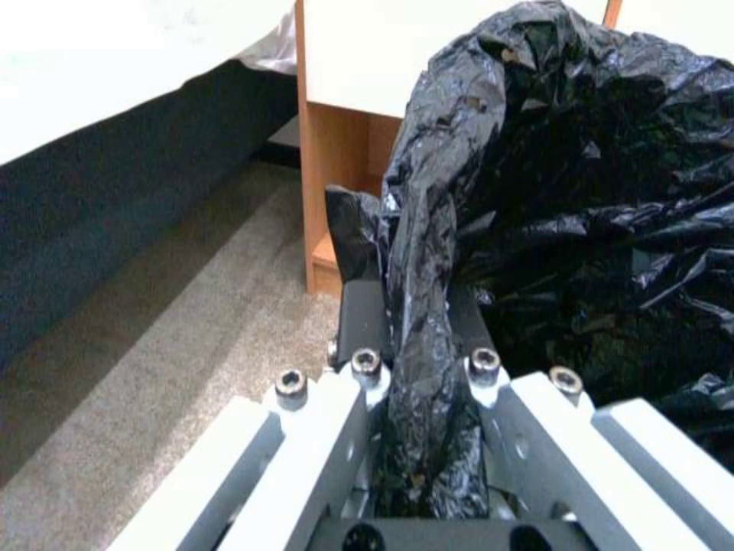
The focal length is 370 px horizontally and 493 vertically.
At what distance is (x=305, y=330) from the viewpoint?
649 mm

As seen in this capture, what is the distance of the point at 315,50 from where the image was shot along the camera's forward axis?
507 millimetres

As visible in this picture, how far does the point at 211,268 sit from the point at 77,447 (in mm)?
321

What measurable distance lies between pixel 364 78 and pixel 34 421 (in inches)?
22.80

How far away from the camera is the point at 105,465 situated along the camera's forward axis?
0.478 metres

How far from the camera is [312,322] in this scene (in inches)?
26.12

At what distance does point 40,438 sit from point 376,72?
58.2 centimetres

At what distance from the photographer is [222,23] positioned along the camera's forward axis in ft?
1.308

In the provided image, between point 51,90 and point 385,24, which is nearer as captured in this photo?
point 51,90

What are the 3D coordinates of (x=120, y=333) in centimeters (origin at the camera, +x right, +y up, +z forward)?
(-41.3, -7.3, 62.4)

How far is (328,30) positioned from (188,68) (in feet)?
0.616

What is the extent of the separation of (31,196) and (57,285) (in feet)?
0.233

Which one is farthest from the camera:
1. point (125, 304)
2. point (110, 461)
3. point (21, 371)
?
point (125, 304)

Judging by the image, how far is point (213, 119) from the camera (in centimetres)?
53.8

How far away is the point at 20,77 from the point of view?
9.78 inches

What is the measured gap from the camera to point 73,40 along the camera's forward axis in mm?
275

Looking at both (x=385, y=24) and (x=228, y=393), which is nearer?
(x=385, y=24)

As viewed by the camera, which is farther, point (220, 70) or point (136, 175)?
point (220, 70)

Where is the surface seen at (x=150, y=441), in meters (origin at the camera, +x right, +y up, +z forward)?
(-0.294, -0.170, 0.505)

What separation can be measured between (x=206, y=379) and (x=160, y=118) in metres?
0.291

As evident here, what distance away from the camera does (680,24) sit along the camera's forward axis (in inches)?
15.46

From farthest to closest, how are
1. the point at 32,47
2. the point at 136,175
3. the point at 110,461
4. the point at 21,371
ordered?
the point at 21,371
the point at 110,461
the point at 136,175
the point at 32,47

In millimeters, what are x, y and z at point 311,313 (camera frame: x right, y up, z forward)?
(-98, -52, 678)
